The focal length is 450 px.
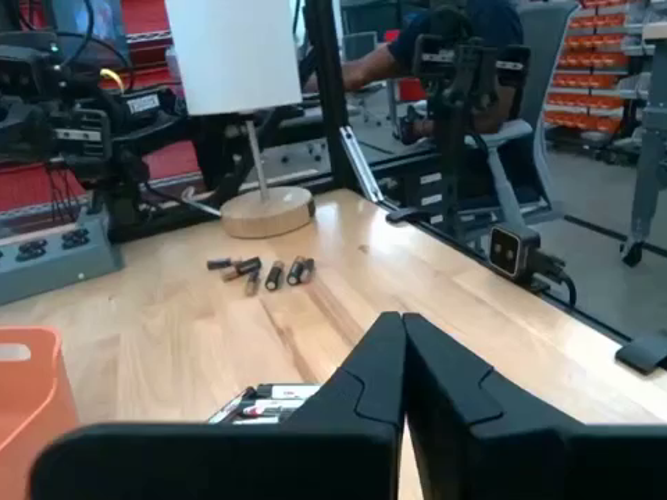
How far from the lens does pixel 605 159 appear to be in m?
2.992

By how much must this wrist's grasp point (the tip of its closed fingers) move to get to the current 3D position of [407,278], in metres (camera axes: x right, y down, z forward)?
(0.065, 0.011, 0.387)

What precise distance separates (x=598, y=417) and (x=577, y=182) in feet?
9.403

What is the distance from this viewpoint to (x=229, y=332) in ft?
1.488

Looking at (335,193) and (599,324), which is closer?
(599,324)

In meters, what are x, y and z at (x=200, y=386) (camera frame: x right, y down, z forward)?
(-0.110, 0.115, 0.385)

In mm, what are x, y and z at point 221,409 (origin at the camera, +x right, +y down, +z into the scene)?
(-85, 123, 352)

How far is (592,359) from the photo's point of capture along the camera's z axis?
0.336 m

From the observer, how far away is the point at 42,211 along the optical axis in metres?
2.740

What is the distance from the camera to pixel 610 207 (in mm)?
2322

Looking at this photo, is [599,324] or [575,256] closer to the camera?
[599,324]

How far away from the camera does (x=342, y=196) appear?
79.4 cm

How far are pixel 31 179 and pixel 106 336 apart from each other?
8.876 feet

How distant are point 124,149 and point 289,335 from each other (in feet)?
1.476

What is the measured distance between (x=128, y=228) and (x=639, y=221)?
1854mm

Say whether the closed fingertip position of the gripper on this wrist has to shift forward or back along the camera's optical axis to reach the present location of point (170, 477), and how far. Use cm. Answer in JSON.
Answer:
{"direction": "back", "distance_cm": 7.1}

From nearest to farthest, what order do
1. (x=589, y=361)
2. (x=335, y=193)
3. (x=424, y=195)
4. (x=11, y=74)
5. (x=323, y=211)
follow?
1. (x=589, y=361)
2. (x=11, y=74)
3. (x=323, y=211)
4. (x=335, y=193)
5. (x=424, y=195)

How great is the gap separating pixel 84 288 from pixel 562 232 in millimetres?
2144

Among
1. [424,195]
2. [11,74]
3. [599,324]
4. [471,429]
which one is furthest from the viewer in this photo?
[424,195]

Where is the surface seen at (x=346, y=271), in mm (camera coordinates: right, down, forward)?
(17, 26, 532)

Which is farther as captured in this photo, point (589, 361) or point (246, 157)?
point (246, 157)

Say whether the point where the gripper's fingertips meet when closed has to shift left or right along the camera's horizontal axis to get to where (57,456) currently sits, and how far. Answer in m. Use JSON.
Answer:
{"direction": "left", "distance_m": 0.041}

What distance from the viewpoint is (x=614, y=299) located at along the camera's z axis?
1.600m

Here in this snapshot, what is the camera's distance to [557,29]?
1.171 m

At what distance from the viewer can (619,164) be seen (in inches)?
114.56

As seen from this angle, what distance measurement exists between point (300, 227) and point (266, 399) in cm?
37.2

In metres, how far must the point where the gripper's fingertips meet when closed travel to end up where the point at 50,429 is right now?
0.308
